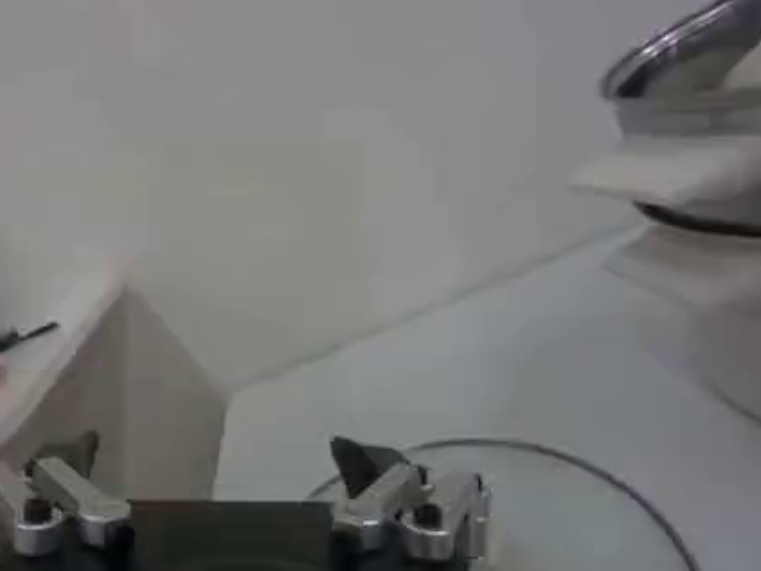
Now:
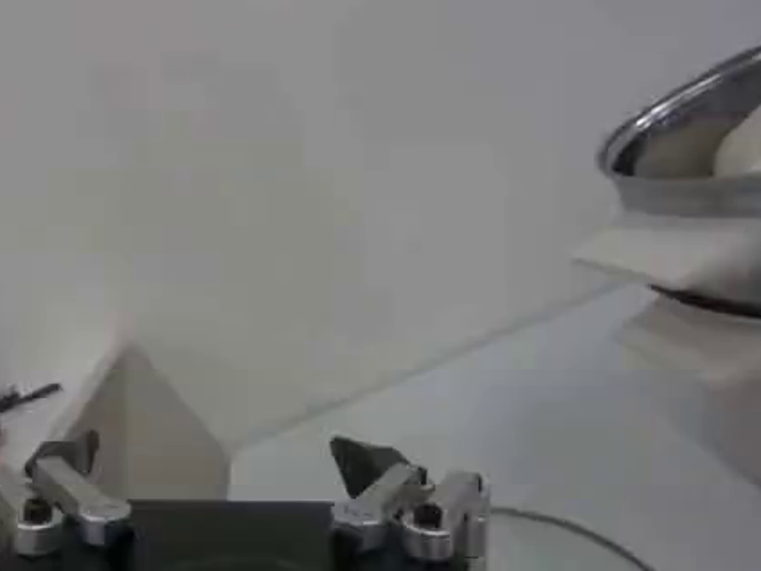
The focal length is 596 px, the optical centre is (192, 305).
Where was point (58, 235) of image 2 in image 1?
[56, 175]
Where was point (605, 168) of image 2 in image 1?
[608, 94]
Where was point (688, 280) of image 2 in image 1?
[686, 193]
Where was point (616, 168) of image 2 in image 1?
[621, 93]
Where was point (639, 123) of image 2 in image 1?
[646, 51]
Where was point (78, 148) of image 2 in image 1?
[76, 86]
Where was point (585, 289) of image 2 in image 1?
[584, 234]
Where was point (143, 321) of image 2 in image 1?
[141, 264]
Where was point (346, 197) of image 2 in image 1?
[347, 138]
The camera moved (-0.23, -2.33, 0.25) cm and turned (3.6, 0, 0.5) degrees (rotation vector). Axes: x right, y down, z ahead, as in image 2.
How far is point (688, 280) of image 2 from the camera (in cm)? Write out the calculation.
Same point in image 1: (686, 193)
Lens distortion: small
Corrected for the turn = (686, 193) rotated by (-3.6, 0, -0.5) degrees = (680, 227)
Parallax in y = 227 - 280 = -53 px
Pixels from centre = 227 - 305 = -78 px
Depth = (focal length * move down - pixels from centre * move ahead) / parallax = (596 * (-2.33) - (-78) * 0.25) / (-53) = (-1388.68 - (-19.5)) / (-53) = -1369.18 / (-53) = 25.8 cm
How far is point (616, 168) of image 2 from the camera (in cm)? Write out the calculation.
Same point in image 1: (621, 93)
Lens distortion: small
Corrected for the turn = (621, 93) rotated by (-3.6, 0, -0.5) degrees = (611, 131)
Parallax in y = 131 - 168 = -37 px
Pixels from centre = 131 - 305 = -174 px
Depth = (focal length * move down - pixels from centre * move ahead) / parallax = (596 * (-2.33) - (-174) * 0.25) / (-37) = (-1388.68 - (-43.5)) / (-37) = -1345.18 / (-37) = 36.4 cm
